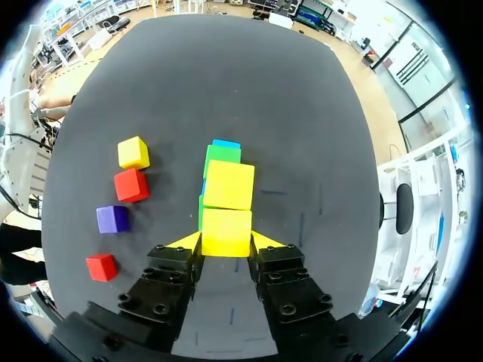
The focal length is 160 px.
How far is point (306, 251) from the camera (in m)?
0.181
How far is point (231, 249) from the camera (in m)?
0.087
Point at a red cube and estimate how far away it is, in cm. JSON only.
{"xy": [131, 184], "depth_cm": 14.6}
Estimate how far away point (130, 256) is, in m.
0.153
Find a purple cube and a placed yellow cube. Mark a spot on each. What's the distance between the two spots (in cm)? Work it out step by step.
Purple cube: at (113, 218), depth ≈ 13.4 cm
Placed yellow cube: at (229, 190), depth ≈ 9.8 cm
Difference in the image plane ≈ 13.1 cm
Depth difference = 13.4 - 9.8 = 3.6 cm
Distance = √(difference in the image plane² + depth difference²) = √(13.1² + 3.6²) = 13.6 cm
